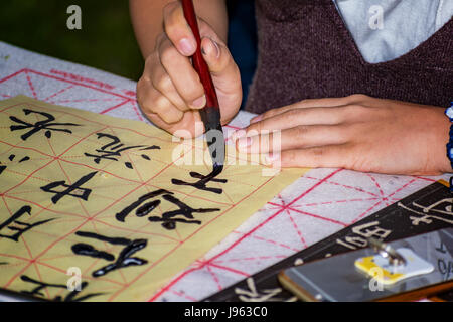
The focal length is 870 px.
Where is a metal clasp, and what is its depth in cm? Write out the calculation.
Position in the image: (387, 252)
Edges: (368, 238), (405, 264)
Size in pixels = √((405 − 368)² + (264 − 238)²) = 45 px
Actual size ≈ 2.7 cm
Distance from the camera = focal length × actual size ÷ size in pixels = 870 × 2.7 ÷ 45 = 52.2 cm
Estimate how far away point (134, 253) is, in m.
0.56
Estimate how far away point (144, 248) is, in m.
0.57
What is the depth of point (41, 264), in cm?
55.5
